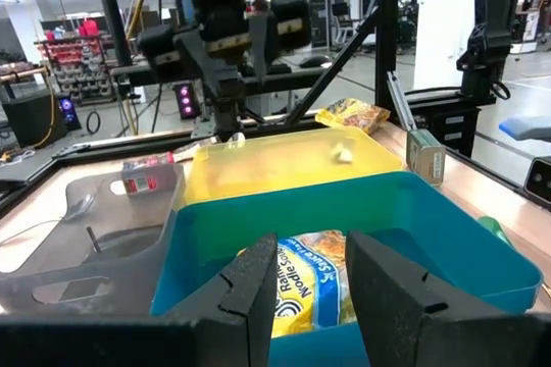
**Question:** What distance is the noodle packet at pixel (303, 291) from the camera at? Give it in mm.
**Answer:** 231

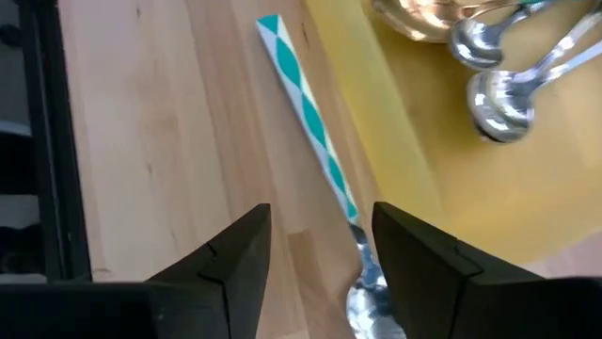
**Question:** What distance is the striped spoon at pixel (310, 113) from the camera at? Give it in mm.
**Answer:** 162

